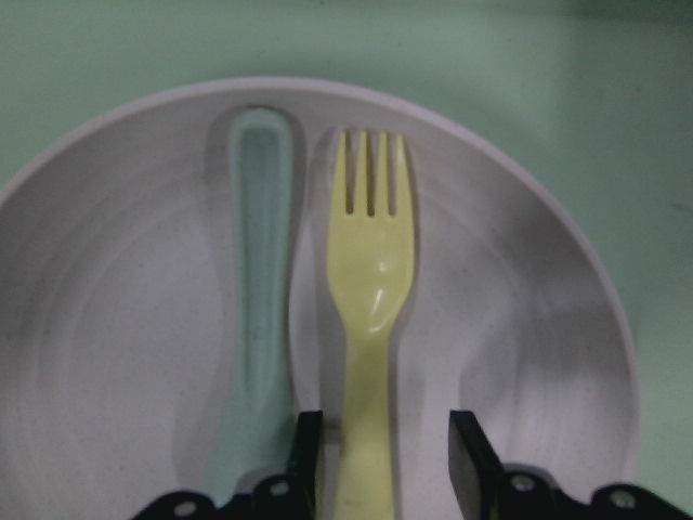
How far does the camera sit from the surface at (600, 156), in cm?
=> Maybe 15.2 centimeters.
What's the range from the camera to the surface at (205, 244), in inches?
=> The surface at (205, 244) sits about 6.0 inches away.
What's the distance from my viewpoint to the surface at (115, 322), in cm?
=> Depth: 15.6 centimeters.
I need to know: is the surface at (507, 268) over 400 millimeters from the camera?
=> no
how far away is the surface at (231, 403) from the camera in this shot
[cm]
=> 16.1 centimeters.
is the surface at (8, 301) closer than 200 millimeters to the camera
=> yes
